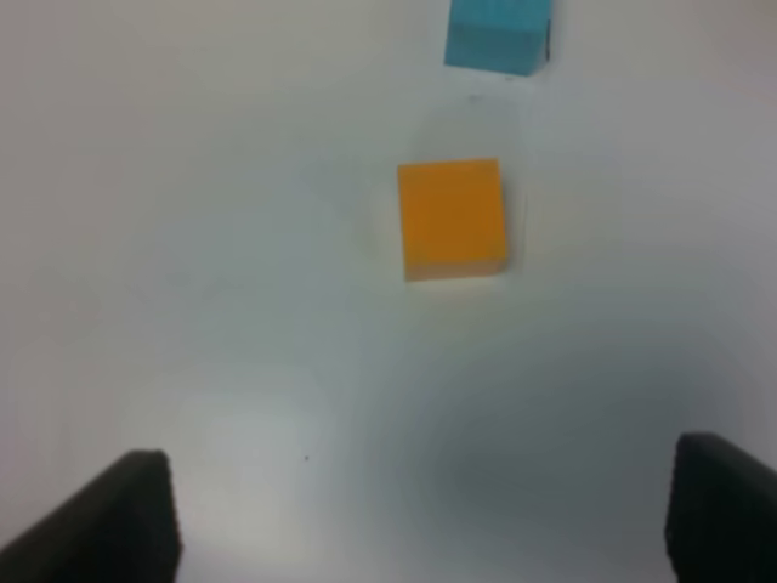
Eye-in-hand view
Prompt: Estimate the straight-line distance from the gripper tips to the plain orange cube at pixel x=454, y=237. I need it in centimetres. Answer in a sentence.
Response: The straight-line distance between the gripper tips and the plain orange cube at pixel x=454, y=237 is 17.9 centimetres.

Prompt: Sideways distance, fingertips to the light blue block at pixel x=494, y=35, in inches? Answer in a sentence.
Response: I need to move sideways to line up with the light blue block at pixel x=494, y=35, and the move is 1.9 inches right.

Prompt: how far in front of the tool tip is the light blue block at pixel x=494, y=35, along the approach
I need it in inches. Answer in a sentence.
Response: Only counting the approach direction, the light blue block at pixel x=494, y=35 is forward of the fingertip plane by 8.9 inches.

